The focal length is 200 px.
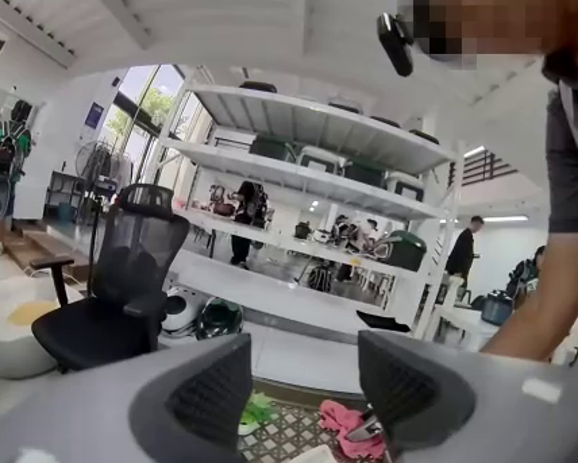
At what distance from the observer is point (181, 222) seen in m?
1.048

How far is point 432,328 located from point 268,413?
1.915 meters

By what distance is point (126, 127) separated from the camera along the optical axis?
12.954 feet

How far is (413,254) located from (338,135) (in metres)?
1.006

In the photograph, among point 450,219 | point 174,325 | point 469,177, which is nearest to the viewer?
point 450,219

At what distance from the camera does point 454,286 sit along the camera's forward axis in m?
1.483

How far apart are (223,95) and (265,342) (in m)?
1.816

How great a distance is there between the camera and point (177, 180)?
22.780 feet

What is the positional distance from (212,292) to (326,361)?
1.007 m

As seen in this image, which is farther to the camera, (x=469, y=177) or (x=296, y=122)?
(x=469, y=177)

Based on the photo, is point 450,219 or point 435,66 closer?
point 450,219

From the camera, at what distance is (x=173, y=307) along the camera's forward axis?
4.205 feet

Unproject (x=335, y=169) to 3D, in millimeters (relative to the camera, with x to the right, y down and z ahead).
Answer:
(317, -430, 1342)

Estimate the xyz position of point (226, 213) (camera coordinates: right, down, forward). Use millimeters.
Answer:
(-980, -275, 3110)

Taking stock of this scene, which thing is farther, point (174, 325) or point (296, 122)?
point (296, 122)

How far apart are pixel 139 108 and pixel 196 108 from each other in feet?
8.553

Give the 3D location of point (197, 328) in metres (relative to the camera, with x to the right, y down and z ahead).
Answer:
(-0.636, 0.667, 1.267)

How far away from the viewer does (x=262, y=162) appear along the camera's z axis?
112.3 cm

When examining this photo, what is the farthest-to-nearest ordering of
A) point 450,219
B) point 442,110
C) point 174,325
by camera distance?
point 442,110
point 174,325
point 450,219

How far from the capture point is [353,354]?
1541 millimetres

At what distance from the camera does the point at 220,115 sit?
1.555 meters

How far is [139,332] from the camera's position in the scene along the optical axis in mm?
761

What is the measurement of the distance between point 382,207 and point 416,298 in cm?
89.1
